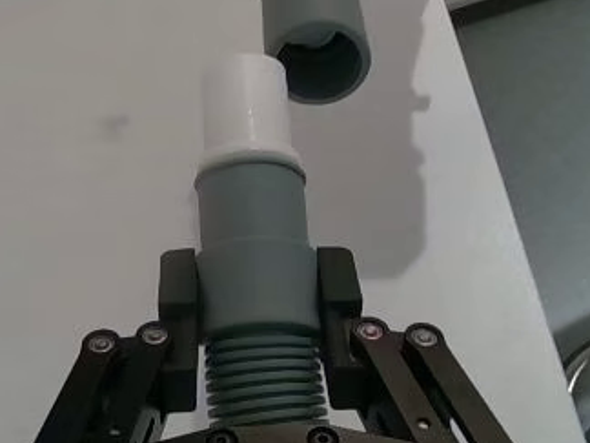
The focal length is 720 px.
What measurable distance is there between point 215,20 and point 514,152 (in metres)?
0.612

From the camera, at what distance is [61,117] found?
440mm

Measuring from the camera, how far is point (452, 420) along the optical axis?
143 mm

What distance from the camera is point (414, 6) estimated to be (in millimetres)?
423

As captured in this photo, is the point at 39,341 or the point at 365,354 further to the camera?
the point at 39,341

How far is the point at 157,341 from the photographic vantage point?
15.4 cm

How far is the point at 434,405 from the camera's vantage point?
14.6cm

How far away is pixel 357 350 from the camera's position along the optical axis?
0.152m

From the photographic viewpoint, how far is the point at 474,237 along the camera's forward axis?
0.341 m

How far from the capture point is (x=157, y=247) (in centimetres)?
38.0

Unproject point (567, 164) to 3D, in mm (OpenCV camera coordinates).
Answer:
(349, -74, 954)

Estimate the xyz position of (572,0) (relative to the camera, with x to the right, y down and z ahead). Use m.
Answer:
(0.417, -0.334, 1.106)

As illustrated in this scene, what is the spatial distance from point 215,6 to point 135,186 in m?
0.148

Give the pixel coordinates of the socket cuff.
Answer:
[310,10]

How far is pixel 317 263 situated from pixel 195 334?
0.032 metres

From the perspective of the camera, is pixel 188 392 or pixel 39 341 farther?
pixel 39 341

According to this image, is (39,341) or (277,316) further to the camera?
(39,341)
